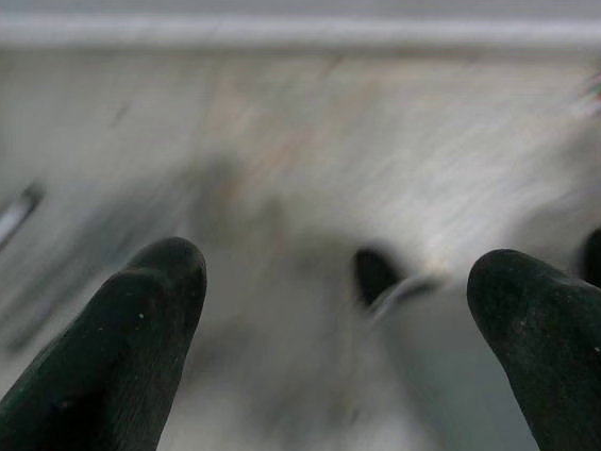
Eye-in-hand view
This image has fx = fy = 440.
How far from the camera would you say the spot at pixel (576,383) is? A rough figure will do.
approximately 7 cm
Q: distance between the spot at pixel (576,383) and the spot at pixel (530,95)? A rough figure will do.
approximately 66 cm
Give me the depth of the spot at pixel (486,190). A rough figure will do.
approximately 63 cm
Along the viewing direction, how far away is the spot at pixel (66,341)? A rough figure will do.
approximately 6 cm
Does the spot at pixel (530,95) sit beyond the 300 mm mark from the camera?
yes
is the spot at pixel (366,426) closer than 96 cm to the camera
yes
